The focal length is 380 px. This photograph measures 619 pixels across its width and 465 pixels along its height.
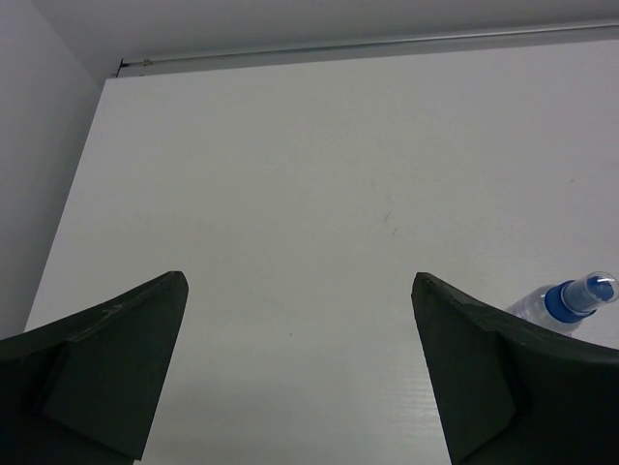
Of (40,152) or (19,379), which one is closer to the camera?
(19,379)

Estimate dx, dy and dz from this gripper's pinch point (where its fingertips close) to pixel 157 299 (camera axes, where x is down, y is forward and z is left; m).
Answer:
(0.004, -0.025, 0.045)

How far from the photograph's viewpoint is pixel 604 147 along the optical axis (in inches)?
14.42

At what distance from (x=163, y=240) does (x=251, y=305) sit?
0.389ft

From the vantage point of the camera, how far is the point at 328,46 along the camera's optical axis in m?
0.502

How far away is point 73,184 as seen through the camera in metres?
0.427

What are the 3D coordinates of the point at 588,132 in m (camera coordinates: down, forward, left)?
(-0.106, 0.376, -0.278)

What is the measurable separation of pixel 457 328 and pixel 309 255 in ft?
0.838

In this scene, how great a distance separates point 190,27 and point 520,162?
0.449 metres

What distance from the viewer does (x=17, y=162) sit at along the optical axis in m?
0.452

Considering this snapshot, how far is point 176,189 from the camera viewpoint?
1.330 ft

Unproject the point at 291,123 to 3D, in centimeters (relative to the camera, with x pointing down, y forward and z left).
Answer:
(-12.8, 42.5, 2.3)

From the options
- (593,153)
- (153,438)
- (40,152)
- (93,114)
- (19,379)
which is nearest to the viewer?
(19,379)

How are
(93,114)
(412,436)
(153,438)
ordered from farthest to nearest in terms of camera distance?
(93,114), (153,438), (412,436)

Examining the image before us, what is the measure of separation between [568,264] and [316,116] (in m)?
0.287

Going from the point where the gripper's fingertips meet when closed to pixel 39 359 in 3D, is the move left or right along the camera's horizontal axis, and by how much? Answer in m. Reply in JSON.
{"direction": "left", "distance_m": 0.046}

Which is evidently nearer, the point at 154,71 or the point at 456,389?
the point at 456,389

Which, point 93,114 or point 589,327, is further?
point 93,114

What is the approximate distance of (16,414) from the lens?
0.216 feet

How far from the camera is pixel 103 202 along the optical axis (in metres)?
0.410

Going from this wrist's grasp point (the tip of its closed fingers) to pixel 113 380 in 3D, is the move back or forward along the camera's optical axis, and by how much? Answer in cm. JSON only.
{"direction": "back", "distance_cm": 5.2}

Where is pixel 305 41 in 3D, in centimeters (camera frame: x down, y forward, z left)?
(-27.0, 51.7, 1.0)

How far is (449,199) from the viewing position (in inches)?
14.28

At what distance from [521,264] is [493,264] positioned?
2.4 centimetres

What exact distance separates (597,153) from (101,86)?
2.210ft

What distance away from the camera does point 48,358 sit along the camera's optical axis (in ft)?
0.241

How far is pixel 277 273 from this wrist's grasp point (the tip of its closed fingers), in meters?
0.204
